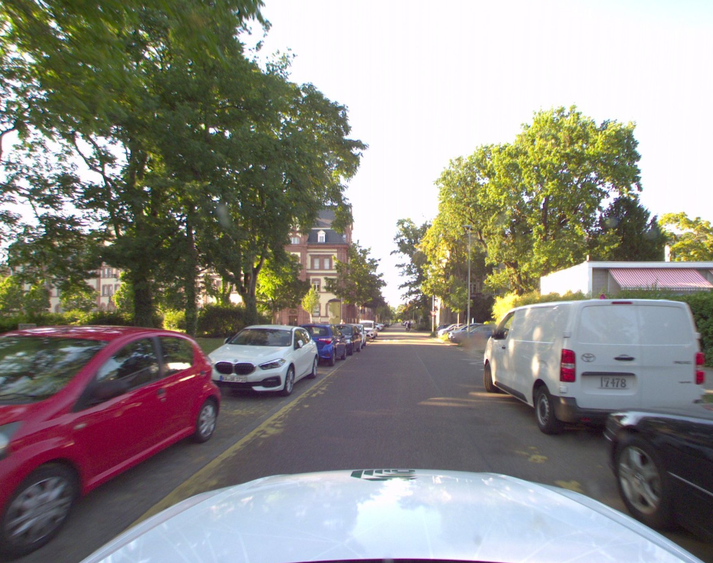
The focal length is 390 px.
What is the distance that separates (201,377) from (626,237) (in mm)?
46146

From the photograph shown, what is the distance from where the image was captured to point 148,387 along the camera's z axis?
3.86 m

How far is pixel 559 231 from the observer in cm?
4114

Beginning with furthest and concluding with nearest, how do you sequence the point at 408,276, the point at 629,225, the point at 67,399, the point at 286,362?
the point at 408,276, the point at 629,225, the point at 286,362, the point at 67,399

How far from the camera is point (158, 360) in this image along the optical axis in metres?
4.17

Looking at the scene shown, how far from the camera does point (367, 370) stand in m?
12.7

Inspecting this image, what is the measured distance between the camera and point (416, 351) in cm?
2109

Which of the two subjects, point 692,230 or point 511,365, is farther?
point 692,230

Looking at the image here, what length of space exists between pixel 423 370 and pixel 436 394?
4352 mm

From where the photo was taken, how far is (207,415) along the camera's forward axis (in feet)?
16.3

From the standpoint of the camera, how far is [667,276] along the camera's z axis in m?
28.2

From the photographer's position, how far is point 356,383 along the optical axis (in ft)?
32.3

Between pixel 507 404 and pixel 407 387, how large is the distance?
101 inches

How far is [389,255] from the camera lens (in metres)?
78.3

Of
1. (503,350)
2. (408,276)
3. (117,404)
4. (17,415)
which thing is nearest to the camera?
(17,415)

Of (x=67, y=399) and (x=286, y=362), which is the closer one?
(x=67, y=399)

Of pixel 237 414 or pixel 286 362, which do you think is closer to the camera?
pixel 237 414

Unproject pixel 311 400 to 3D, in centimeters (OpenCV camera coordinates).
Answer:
(-89, 236, 774)

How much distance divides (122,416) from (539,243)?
40.5 metres

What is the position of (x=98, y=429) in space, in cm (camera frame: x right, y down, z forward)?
(-206, 118, 317)

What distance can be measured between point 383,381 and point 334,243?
62169mm

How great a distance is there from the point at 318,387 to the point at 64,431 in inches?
264

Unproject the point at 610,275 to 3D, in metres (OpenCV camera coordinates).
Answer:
(19.95, -0.44, 29.83)
